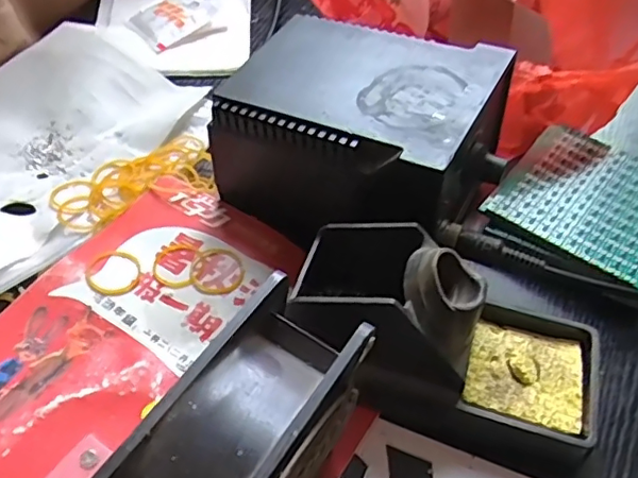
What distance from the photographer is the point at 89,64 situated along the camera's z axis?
452 mm

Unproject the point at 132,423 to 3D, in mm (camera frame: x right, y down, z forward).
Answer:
(-92, 91, 287)

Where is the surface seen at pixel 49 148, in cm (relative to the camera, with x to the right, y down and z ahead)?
(-18.6, -6.3, 40.8)

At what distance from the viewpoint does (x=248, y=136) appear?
333mm

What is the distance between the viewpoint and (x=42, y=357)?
0.303 meters

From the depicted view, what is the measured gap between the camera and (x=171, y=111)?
0.432 m

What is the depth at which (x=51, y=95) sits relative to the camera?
43.6 centimetres

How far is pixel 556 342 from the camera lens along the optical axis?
0.316m

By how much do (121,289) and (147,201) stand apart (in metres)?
0.067

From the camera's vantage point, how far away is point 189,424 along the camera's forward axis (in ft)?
0.556

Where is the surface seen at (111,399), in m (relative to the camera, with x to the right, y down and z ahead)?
(-0.104, 0.080, 0.291)

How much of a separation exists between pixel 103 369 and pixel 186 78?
0.249 meters

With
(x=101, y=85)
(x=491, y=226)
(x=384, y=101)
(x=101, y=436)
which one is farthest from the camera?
(x=101, y=85)

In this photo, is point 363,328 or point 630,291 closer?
point 363,328

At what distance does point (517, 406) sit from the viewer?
0.290 m

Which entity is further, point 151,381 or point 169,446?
point 151,381

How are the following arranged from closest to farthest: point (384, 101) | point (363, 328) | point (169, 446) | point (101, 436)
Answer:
point (169, 446) < point (363, 328) < point (101, 436) < point (384, 101)

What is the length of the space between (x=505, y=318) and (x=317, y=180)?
12.5 centimetres

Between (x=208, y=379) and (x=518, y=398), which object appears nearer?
(x=208, y=379)

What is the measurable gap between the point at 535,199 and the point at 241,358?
0.255 m

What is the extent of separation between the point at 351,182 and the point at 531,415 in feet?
0.479

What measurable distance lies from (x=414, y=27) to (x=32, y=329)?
1.129 feet

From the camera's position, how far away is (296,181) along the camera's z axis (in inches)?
13.43
